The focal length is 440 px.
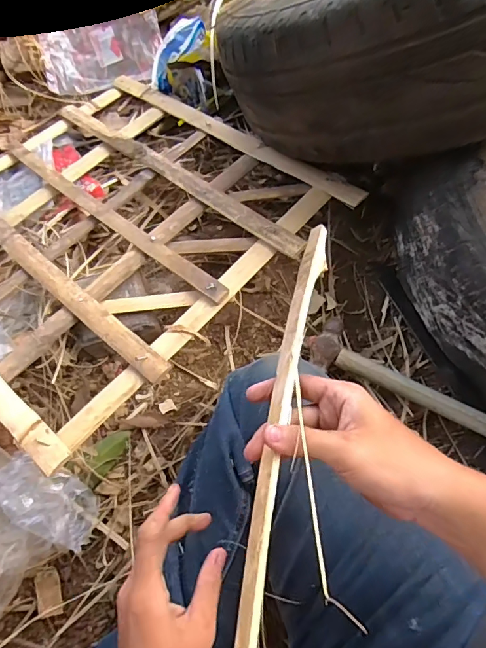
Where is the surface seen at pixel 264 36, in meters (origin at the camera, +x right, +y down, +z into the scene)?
(0.024, -0.315, 0.482)

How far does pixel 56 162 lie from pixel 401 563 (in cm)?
77.6

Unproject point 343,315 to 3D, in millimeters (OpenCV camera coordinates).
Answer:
(144, -12, 629)

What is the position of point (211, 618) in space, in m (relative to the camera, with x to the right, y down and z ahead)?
(-0.023, 0.212, 0.317)

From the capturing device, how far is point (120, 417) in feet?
1.92

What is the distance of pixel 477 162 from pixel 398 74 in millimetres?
132

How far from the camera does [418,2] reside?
374 mm

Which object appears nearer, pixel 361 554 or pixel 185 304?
pixel 361 554

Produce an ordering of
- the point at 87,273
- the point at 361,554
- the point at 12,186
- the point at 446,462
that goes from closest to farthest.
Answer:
the point at 446,462
the point at 361,554
the point at 87,273
the point at 12,186

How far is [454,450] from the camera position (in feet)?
1.85

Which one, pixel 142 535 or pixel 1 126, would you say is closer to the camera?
pixel 142 535

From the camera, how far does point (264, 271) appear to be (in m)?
0.65

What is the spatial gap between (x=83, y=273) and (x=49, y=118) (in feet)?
1.29

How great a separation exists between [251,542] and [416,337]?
16.01 inches

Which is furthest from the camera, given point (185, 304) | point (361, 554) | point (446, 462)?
point (185, 304)

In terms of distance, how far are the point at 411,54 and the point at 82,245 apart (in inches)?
19.84

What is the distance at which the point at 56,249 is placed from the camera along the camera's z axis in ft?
2.07

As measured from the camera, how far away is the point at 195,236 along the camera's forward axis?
68.4cm

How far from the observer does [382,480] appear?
0.27 metres

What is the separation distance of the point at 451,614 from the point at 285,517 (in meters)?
0.16

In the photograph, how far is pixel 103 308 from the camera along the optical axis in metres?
0.56

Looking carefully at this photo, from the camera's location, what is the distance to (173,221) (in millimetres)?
627

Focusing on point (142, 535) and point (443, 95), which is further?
point (443, 95)
